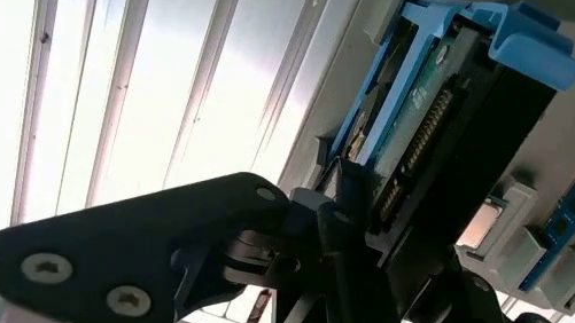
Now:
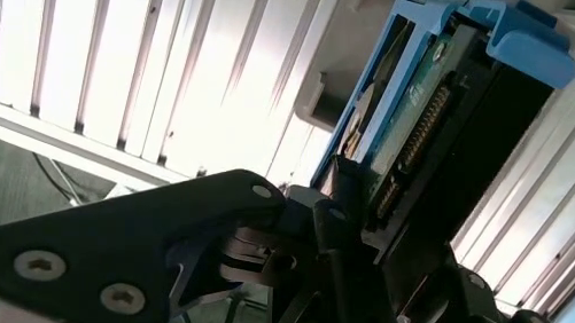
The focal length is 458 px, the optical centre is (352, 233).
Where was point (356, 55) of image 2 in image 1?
hidden
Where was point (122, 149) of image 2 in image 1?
hidden
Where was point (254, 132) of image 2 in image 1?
hidden
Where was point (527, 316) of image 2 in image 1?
on the gripper
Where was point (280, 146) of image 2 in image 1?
hidden
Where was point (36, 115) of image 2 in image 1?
out of view
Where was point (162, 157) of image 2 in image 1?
hidden
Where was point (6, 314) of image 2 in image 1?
on the gripper
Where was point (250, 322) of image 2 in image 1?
out of view
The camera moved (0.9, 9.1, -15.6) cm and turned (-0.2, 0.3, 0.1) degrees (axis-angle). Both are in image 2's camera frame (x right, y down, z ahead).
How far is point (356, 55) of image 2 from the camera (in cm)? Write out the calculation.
In image 1: hidden, so can't triangulate
Estimated depth ≈ 40.2 cm
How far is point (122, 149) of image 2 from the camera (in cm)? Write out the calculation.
In image 1: hidden, so can't triangulate
Estimated depth ≈ 44.8 cm
